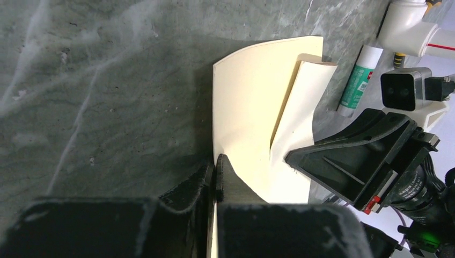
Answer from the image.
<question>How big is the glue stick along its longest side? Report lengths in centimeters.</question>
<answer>7.9</answer>
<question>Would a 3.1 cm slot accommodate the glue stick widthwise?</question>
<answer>yes</answer>
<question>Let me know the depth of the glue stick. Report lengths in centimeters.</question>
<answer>24.4</answer>
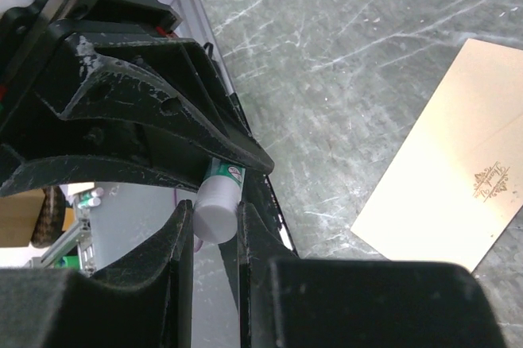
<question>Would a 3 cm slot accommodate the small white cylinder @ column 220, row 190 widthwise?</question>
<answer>yes</answer>
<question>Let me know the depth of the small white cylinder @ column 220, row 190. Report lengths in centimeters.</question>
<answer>14.5</answer>
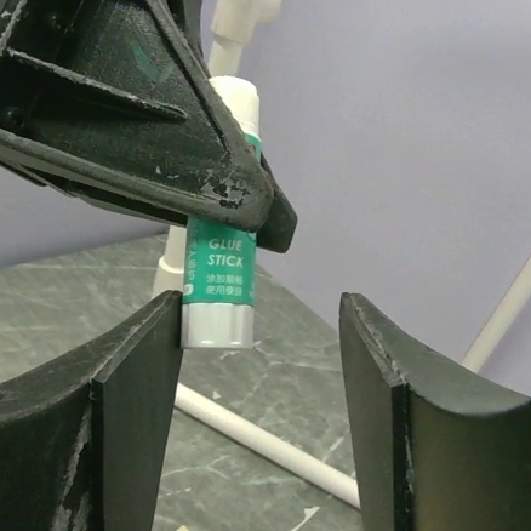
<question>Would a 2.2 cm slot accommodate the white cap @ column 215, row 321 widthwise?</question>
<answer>yes</answer>
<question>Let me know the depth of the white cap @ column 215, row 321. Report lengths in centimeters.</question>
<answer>13.4</answer>
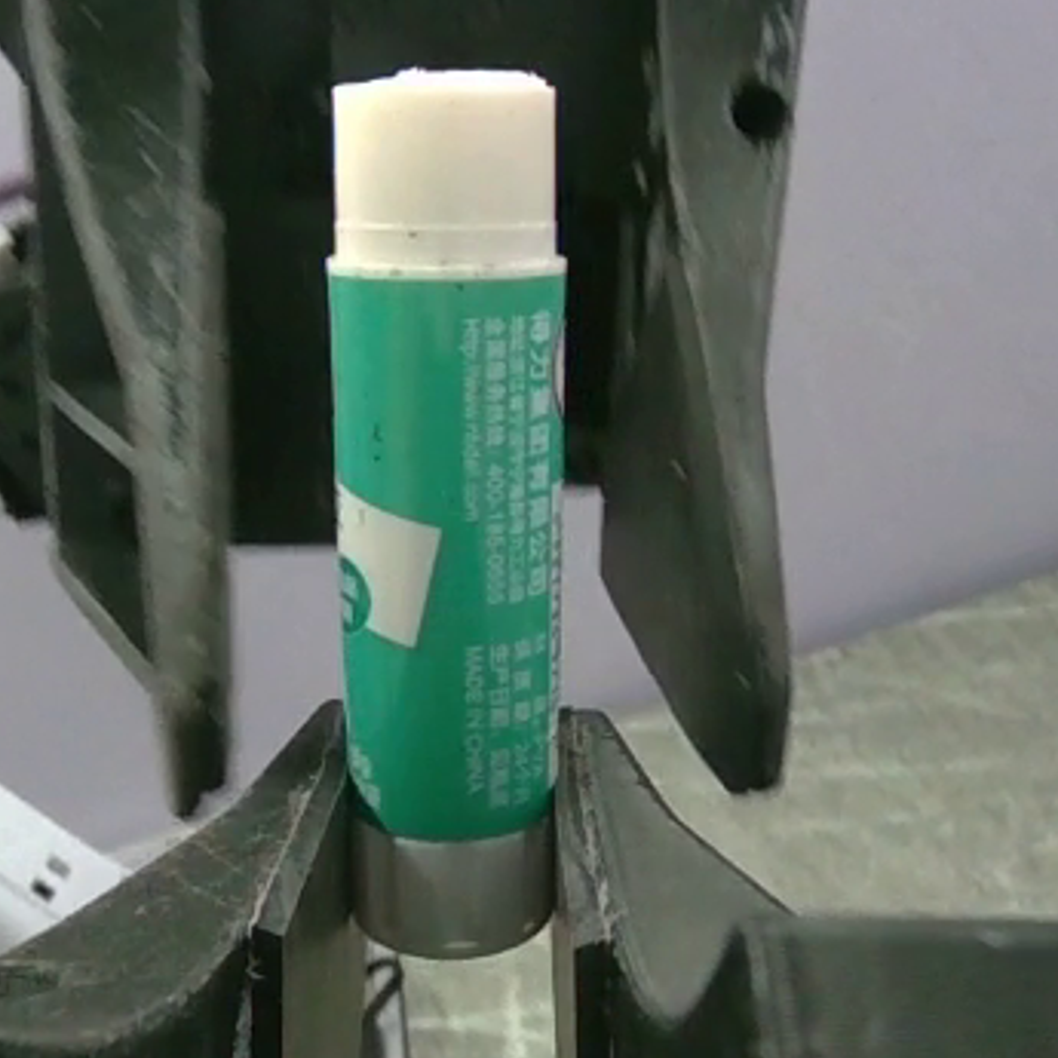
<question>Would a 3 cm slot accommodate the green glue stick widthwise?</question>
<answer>yes</answer>
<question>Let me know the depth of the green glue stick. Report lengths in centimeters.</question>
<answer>9.9</answer>
